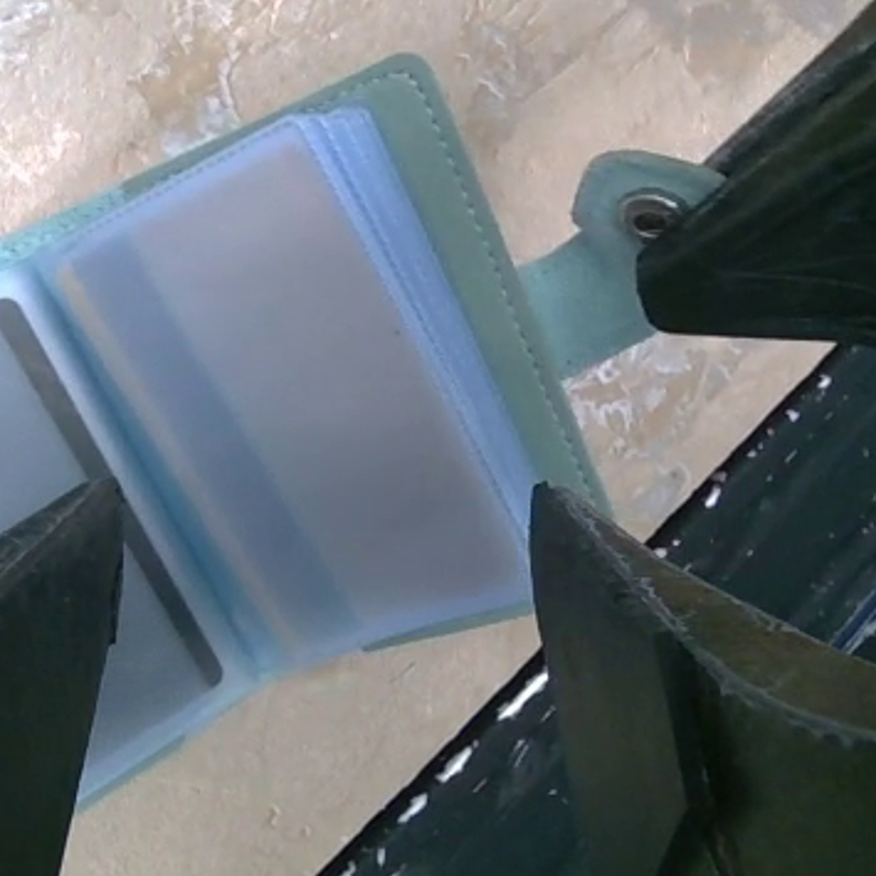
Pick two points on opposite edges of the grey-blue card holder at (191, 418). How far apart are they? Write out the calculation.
True size ≈ 9.8 cm
Edges: (45, 220), (253, 687)
Size in the image = √((253 − 45)² + (687 − 220)²) = 511 px
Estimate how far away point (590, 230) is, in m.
0.138
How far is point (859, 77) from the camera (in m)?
0.106
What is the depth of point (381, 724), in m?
0.212
